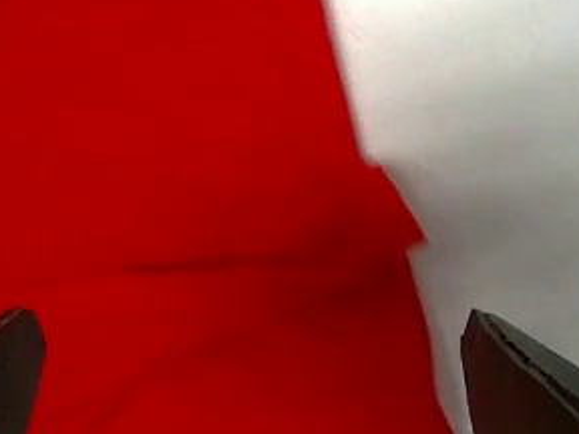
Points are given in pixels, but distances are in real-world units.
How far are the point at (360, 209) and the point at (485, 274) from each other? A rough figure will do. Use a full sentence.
The straight-line distance between the point at (360, 209) and the point at (485, 274) is 5 centimeters.

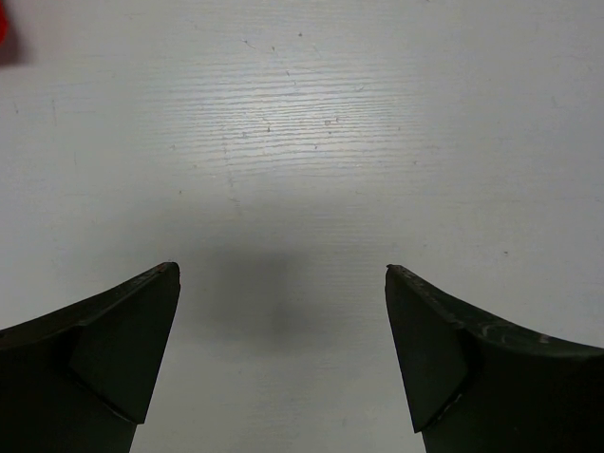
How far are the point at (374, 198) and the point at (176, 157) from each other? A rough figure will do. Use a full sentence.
The straight-line distance between the point at (374, 198) and the point at (176, 157) is 15 centimeters.

